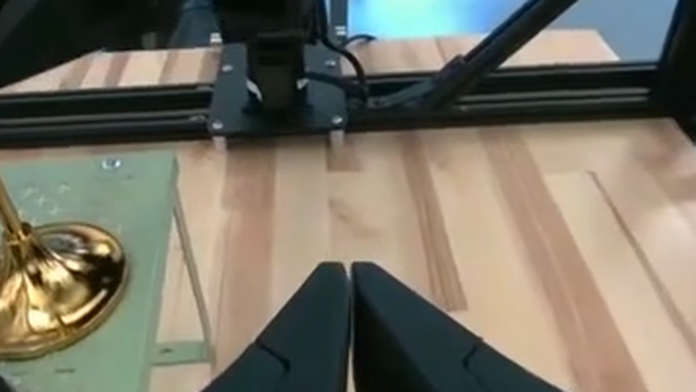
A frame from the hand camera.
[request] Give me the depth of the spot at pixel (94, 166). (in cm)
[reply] 30.2
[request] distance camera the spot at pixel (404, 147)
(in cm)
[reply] 57.8
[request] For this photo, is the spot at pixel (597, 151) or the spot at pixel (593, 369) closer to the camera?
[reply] spot at pixel (593, 369)
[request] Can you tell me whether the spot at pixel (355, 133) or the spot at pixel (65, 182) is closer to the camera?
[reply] spot at pixel (65, 182)
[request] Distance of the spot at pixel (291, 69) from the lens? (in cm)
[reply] 55.9
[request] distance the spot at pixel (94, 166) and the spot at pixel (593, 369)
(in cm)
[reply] 31.3
